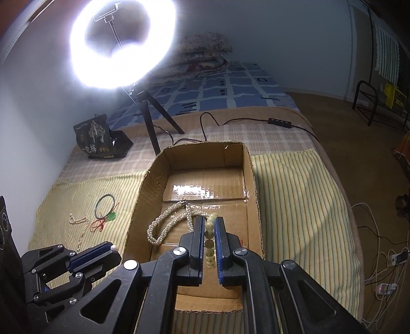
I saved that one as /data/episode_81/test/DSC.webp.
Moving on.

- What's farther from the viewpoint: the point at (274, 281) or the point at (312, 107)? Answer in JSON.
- {"result": "point at (312, 107)"}
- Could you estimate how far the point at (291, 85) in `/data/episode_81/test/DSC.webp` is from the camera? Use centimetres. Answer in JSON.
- {"result_cm": 125.4}
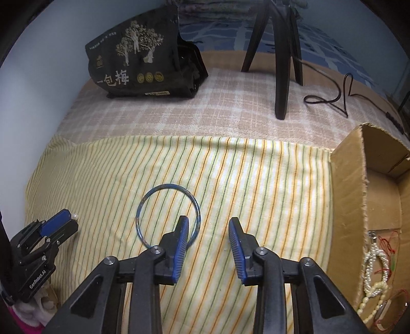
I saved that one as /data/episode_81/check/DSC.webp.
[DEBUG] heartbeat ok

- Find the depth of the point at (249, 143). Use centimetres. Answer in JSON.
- {"result_cm": 15.6}
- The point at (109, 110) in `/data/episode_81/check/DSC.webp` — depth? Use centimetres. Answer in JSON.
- {"result_cm": 24.1}
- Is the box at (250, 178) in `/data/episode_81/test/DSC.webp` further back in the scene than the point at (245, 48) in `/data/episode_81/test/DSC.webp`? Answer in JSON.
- {"result": false}
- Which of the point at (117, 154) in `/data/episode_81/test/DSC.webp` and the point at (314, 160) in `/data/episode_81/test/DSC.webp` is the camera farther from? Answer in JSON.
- {"result": "point at (117, 154) in `/data/episode_81/test/DSC.webp`"}
